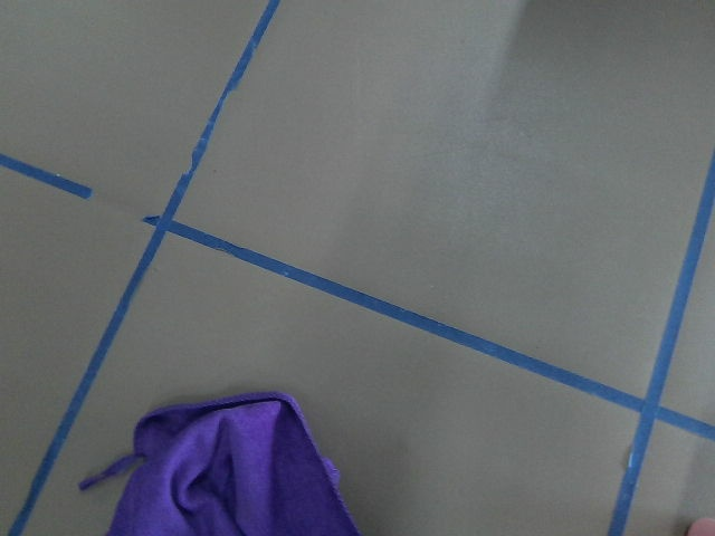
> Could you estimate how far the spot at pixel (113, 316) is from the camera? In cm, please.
Roughly 41.6 centimeters
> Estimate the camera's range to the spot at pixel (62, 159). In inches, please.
Roughly 17.7 inches
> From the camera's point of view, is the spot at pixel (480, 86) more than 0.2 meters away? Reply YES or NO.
YES
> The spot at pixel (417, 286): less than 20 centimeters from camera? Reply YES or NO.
NO
